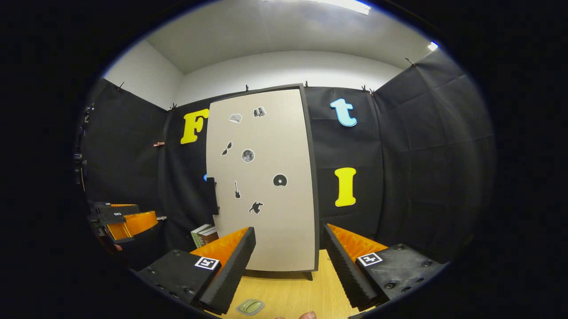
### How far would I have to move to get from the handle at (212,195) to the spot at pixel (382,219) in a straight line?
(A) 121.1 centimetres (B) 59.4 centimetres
(A) 121.1 centimetres

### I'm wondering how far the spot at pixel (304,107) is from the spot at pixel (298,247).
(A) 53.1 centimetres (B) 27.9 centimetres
(A) 53.1 centimetres

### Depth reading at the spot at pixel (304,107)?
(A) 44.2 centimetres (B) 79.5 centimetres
(A) 44.2 centimetres

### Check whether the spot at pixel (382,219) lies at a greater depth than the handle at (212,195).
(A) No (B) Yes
(B) Yes

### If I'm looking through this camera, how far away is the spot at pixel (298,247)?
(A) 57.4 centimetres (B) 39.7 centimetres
(B) 39.7 centimetres

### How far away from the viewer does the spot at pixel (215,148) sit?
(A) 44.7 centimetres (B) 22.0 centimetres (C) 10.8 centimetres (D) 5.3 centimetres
(A) 44.7 centimetres

